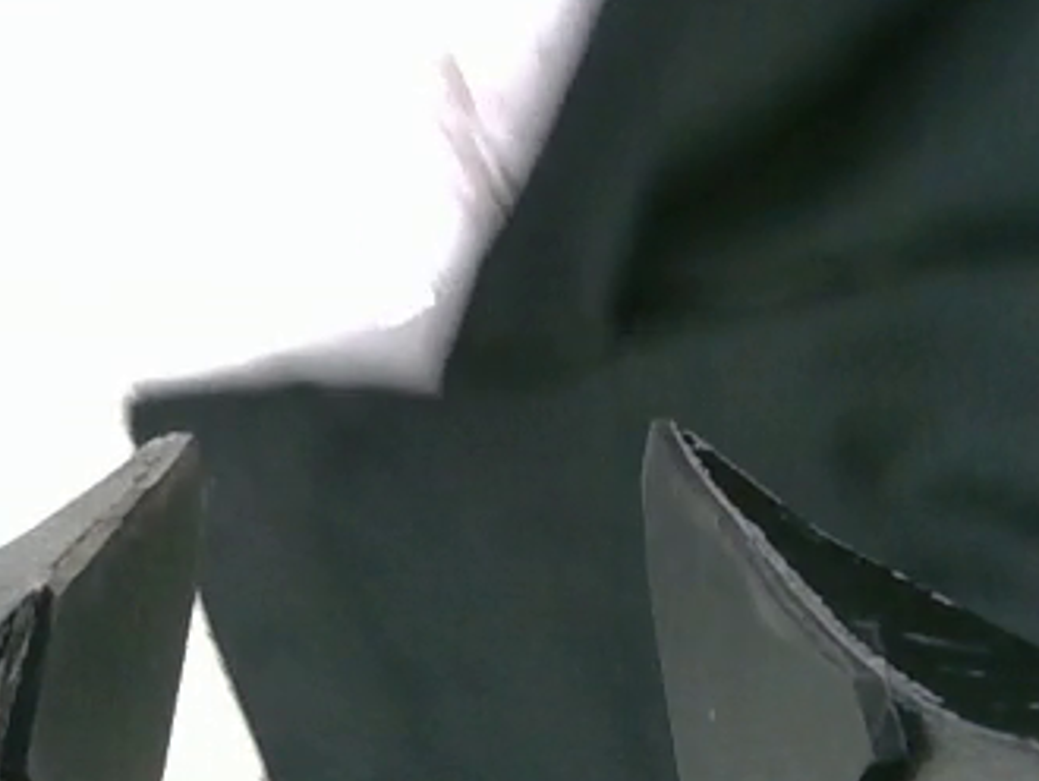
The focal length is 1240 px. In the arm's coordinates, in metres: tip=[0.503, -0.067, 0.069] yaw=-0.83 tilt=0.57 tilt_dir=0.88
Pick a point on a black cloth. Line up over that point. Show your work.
Black cloth: at (974, 181)
Spot straight below the gripper: (449, 321)
Error right in the image ~ 0.079 m
Error up in the image ~ 0.024 m
Image right, in the arm's axes = (cos(yaw), sin(yaw)) = (cos(-0.83), sin(-0.83)) = (0.675, -0.738)
Image up, in the arm's axes = (-sin(yaw), cos(yaw)) = (0.738, 0.675)
Move = error right * image right + error up * image up = 0.079 * (0.675, -0.738) + 0.024 * (0.738, 0.675) = (0.071, -0.042) m
Goal = tip + move = (0.503, -0.067) + (0.071, -0.042) = (0.574, -0.109) m
Length of the move = sqrt(0.071**2 + (-0.042)**2) = 0.082 m
Lined up already (within 0.02 m)? 0.082 >= 0.02, so no
